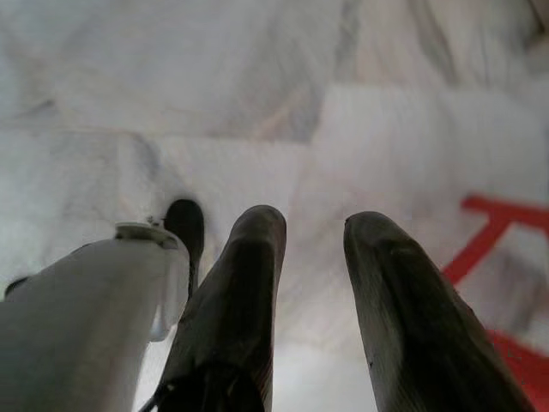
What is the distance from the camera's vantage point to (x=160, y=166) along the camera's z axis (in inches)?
24.56

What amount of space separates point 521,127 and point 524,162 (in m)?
0.084

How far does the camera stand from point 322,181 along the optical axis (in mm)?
665

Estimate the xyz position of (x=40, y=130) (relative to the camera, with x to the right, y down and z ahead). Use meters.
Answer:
(-0.397, -0.124, 0.595)

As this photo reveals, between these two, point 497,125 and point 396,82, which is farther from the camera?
point 497,125

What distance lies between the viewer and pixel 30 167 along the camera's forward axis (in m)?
0.596

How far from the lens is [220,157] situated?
63.6 centimetres

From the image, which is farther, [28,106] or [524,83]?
[524,83]

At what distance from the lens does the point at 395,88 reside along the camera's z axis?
0.680 m

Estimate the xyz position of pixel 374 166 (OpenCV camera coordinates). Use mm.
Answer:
(200, -71, 678)

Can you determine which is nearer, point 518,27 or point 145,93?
point 145,93

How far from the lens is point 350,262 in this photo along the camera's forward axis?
0.100 m

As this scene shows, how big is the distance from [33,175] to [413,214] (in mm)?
708

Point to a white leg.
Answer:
(81, 318)

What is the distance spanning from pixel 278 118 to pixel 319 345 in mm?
447

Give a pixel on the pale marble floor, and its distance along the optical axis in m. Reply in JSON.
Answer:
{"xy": [257, 95], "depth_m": 0.639}

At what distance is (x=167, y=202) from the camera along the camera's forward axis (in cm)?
62.9

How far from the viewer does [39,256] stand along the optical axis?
1.996 ft

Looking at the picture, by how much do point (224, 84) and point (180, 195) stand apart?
216mm
